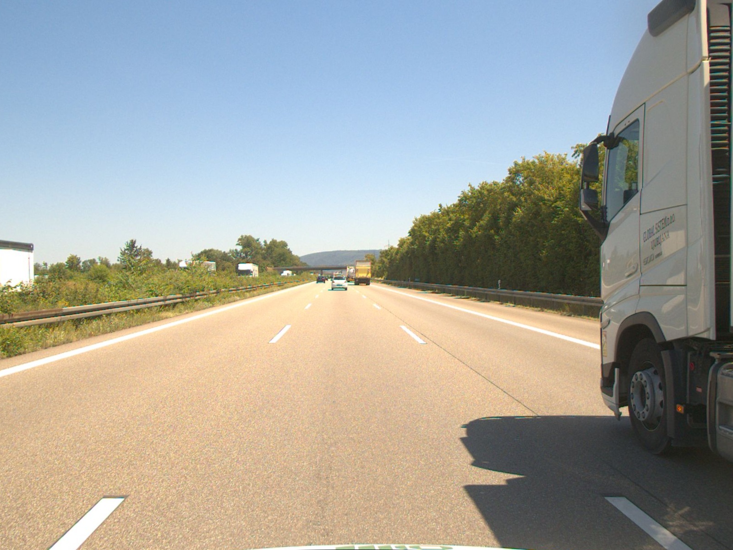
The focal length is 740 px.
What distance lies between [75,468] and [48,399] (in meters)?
3.65

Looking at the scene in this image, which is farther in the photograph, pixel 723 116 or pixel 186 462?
pixel 186 462

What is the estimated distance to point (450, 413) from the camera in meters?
8.29

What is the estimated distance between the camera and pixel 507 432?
7.31 m

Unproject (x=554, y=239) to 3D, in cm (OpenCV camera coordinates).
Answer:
(1042, -189, 4124)

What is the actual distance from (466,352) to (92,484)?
10.3 meters

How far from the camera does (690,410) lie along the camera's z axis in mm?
6012

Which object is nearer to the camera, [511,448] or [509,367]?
[511,448]

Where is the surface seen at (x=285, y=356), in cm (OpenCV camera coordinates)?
(-156, 148, 1416)

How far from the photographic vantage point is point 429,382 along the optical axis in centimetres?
1083

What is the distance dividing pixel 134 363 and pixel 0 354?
8.55 ft

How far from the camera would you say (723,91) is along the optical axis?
17.7 ft

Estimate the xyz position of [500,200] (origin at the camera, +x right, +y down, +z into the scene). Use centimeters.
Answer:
(1055, -557, 5817)

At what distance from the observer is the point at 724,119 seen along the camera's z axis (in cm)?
535

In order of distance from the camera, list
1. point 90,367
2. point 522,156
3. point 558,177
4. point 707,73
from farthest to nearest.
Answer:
1. point 522,156
2. point 558,177
3. point 90,367
4. point 707,73

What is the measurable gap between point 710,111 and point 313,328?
16.7 meters

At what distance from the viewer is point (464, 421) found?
7801mm

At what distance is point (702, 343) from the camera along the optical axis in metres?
6.01

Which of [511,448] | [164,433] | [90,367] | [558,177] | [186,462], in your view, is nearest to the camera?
[186,462]

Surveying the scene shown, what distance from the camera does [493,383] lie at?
10.5 meters

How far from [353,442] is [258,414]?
5.64ft

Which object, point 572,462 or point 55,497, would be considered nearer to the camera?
point 55,497

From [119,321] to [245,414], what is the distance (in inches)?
535
